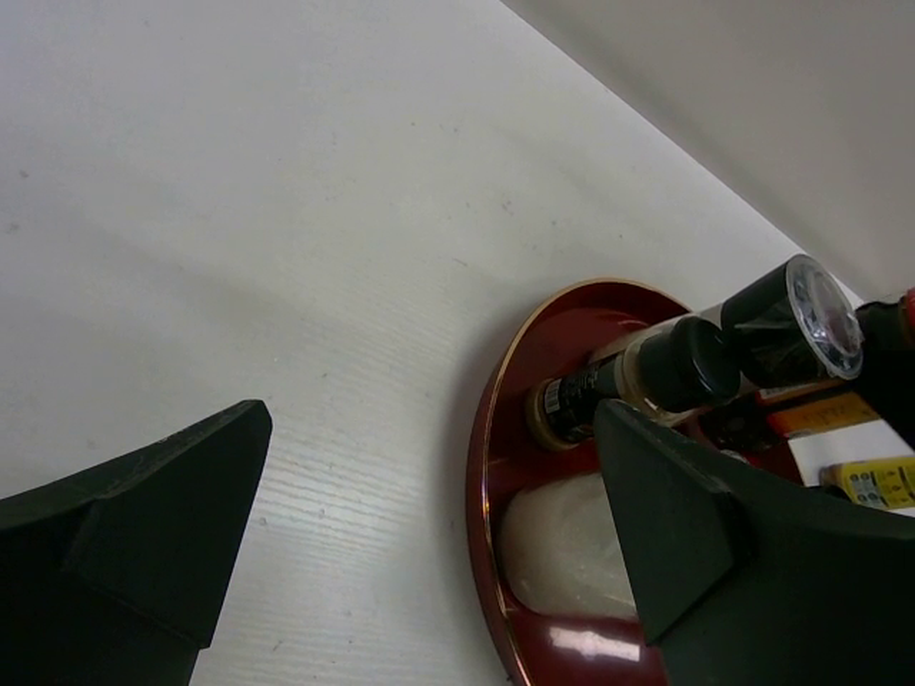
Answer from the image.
| distance, fingertips to the round red tray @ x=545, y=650 | 0.178 metres |
